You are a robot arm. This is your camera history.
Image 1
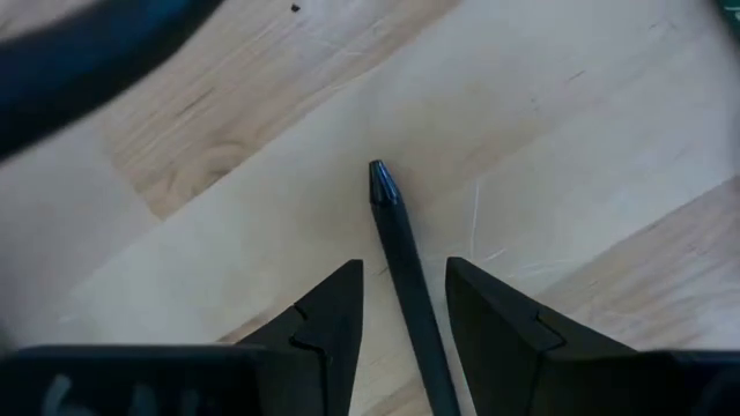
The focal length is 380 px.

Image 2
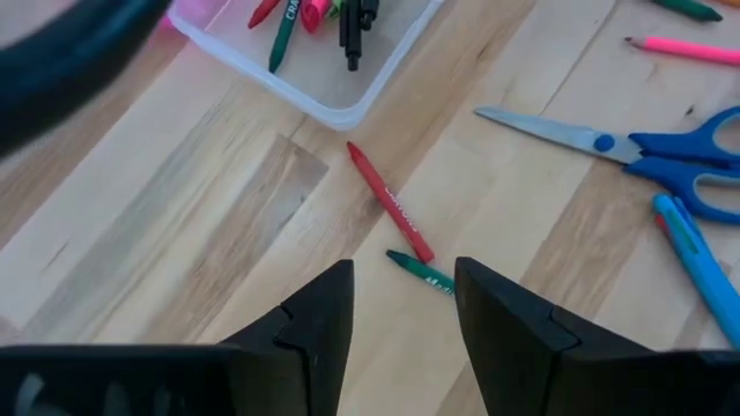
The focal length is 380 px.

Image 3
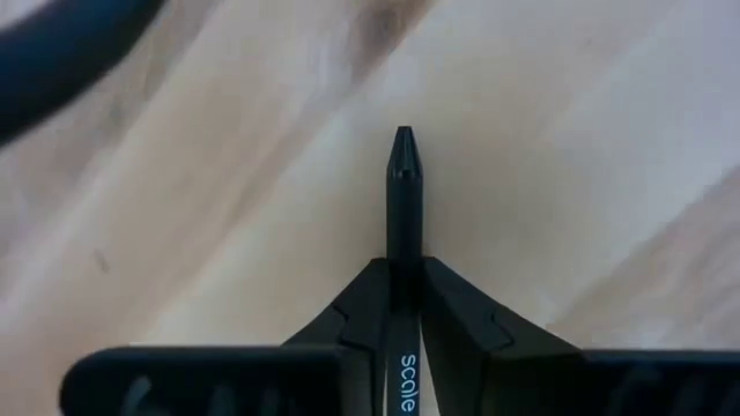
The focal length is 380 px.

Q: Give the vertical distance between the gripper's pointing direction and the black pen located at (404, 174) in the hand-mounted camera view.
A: 3.1 cm up
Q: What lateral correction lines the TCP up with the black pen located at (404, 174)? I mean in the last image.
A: 0.2 cm left
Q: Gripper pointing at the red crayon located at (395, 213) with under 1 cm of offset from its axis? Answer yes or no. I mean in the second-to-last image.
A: No
